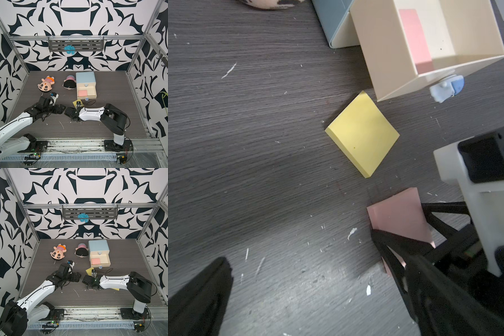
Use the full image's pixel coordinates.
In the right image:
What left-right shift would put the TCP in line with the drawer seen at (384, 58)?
Right 0.067 m.

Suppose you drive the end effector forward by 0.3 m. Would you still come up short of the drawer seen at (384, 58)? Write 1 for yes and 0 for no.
0

